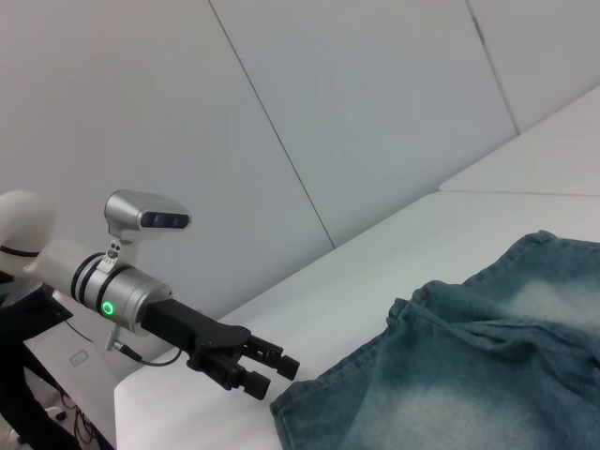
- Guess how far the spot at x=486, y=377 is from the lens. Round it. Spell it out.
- forty-three centimetres
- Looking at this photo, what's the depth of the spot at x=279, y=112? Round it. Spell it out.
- eighty-eight centimetres
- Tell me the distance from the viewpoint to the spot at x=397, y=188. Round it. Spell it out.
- ninety-seven centimetres
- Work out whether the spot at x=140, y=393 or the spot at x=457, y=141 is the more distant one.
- the spot at x=457, y=141
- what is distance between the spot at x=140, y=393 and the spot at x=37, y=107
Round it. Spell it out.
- forty-one centimetres
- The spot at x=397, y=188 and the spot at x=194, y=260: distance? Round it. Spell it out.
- thirty-six centimetres
